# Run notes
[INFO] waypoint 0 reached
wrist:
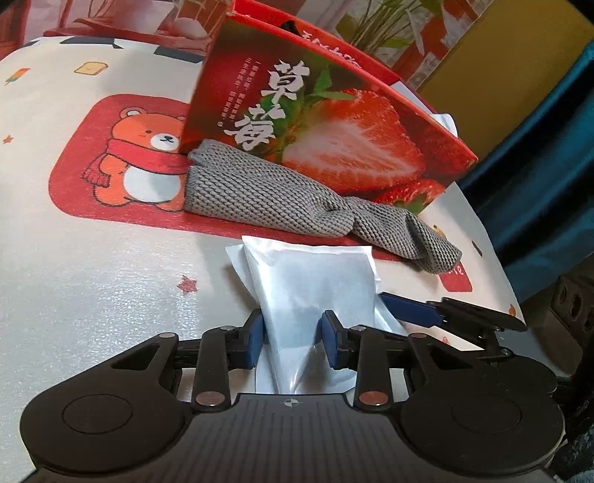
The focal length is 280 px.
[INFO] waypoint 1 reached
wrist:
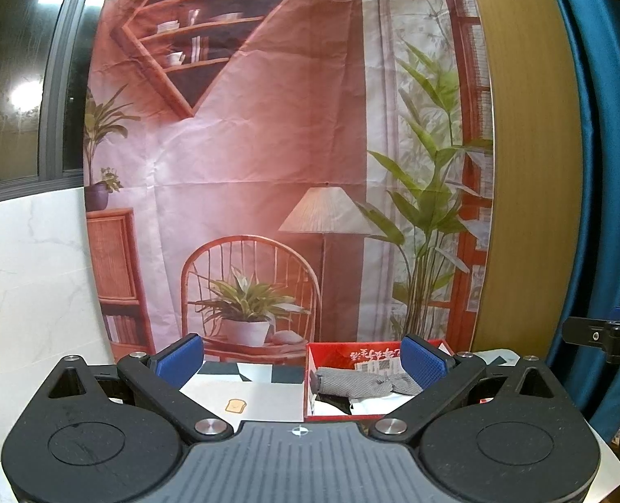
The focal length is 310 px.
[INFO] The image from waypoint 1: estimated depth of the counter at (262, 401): 58.6cm
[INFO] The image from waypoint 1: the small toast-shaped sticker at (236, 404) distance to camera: 56.9cm
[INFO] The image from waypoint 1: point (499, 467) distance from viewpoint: 3.8cm
